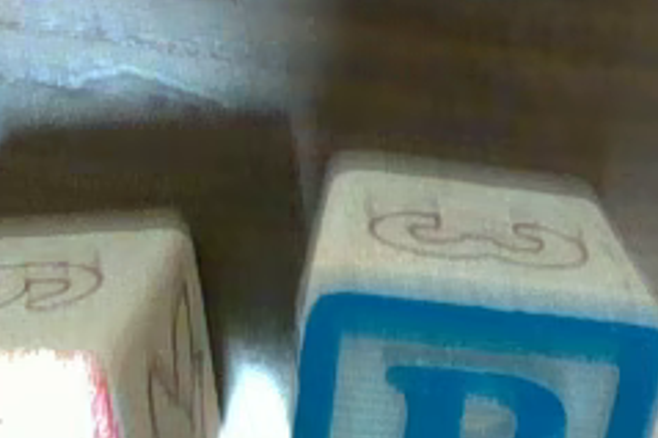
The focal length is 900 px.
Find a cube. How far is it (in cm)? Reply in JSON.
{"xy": [480, 315], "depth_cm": 7.6}
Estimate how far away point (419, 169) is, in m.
0.10
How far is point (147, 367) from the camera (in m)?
0.08
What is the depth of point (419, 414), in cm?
7.8
